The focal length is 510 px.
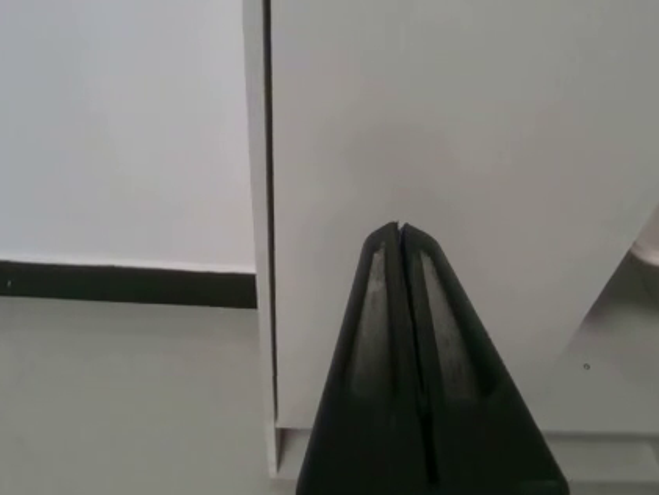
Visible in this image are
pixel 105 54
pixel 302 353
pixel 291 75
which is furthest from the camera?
pixel 105 54

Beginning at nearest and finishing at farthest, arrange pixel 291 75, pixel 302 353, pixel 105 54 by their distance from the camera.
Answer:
1. pixel 291 75
2. pixel 302 353
3. pixel 105 54

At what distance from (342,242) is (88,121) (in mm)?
389

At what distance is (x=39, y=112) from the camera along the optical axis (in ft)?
1.800

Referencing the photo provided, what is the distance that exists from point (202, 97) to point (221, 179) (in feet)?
0.323

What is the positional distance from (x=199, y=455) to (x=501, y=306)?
40.4 cm

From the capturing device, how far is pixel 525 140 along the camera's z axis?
9.95 inches

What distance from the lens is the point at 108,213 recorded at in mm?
635

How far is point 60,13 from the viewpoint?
483 millimetres

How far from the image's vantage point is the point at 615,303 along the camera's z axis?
607 millimetres

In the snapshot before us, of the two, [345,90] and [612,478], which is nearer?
[345,90]

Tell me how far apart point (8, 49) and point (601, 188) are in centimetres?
53.3

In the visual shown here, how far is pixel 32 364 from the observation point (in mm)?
650

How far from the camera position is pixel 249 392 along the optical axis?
2.086 feet

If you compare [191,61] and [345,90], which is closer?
[345,90]

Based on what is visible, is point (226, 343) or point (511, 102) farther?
point (226, 343)

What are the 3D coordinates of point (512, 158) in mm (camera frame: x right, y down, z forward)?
(94, -46, 260)

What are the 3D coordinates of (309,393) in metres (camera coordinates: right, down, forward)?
(-0.016, 0.116, 0.405)

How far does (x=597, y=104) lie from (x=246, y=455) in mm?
508

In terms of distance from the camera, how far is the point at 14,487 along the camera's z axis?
1.797ft

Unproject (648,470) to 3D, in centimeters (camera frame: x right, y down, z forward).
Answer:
(38.5, 26.9, 58.6)

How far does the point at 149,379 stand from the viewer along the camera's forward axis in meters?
0.640

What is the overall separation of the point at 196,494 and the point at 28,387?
0.251 metres
